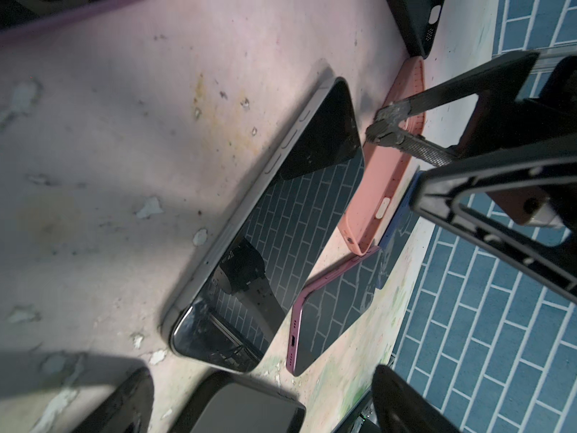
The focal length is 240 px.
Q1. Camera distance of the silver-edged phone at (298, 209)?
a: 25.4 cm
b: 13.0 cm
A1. b

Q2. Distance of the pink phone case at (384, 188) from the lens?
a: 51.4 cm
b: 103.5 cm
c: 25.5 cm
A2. c

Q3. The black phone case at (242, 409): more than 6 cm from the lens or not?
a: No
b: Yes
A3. b

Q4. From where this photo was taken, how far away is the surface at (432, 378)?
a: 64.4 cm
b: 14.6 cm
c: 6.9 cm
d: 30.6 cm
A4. a

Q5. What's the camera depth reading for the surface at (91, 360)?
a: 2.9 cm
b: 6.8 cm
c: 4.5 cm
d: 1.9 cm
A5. b

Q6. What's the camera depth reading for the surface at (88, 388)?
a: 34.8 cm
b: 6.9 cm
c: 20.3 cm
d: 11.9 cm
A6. b

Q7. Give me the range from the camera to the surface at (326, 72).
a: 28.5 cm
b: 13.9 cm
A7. b

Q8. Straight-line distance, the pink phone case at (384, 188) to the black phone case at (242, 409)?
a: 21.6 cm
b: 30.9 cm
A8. a

